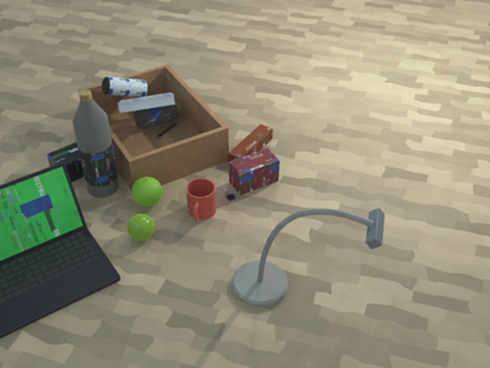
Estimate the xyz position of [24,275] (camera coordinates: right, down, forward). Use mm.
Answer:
(-522, 217, 1418)

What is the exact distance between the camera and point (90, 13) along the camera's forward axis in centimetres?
246.4

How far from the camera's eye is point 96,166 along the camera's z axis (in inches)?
61.64

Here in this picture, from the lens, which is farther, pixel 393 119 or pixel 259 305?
pixel 393 119

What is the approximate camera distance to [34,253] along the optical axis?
146.9 cm

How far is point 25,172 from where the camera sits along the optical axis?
1.713 meters

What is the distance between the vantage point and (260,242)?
1.522m

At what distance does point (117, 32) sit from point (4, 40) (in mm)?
425

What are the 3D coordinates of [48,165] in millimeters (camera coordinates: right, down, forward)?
(-571, -55, 1739)

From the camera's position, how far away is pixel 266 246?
1318 millimetres

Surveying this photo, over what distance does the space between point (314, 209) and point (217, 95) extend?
908 mm

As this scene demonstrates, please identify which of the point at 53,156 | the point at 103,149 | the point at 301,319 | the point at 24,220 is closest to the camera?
the point at 301,319

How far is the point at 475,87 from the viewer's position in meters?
2.081

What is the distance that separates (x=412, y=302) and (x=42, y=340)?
2.743 feet

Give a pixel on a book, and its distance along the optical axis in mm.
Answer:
(145, 102), 1649 mm

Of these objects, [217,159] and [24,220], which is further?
[217,159]

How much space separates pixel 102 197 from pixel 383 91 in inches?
40.27

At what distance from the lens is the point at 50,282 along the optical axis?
1403 millimetres

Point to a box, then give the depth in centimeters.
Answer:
(252,142), 176.7 centimeters
